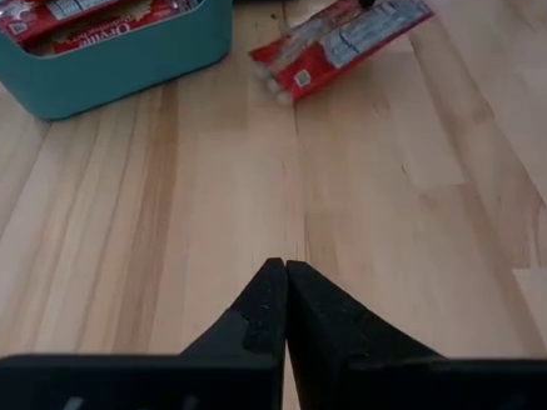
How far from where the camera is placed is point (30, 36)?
363 mm

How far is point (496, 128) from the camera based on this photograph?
370 millimetres

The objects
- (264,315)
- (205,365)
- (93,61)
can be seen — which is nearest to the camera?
(205,365)

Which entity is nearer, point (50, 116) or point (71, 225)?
point (71, 225)

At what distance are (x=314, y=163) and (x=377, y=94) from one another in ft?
0.37

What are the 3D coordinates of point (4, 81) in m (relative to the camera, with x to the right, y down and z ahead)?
(-0.250, -0.115, 0.363)

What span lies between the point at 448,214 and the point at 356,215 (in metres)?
0.07

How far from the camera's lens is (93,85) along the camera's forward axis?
1.277 feet

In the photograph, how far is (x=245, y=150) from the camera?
0.37 m

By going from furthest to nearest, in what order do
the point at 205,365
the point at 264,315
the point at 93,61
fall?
the point at 93,61, the point at 264,315, the point at 205,365

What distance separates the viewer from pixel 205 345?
6.2 centimetres

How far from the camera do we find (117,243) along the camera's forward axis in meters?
0.31

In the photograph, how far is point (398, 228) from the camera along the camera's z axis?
0.30 metres

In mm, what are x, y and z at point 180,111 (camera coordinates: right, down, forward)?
(-93, -93, 404)

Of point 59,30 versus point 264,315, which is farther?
point 59,30

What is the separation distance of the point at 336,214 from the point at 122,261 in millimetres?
165

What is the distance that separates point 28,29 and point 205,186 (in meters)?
0.23

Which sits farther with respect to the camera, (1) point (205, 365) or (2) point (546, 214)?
(2) point (546, 214)

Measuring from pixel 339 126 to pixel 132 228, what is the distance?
0.674 feet

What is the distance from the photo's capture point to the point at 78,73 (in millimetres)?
372

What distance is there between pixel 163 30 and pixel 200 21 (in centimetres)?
3.9

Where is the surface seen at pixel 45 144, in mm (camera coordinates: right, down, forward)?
(-225, -60, 388)

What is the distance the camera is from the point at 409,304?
0.26 metres
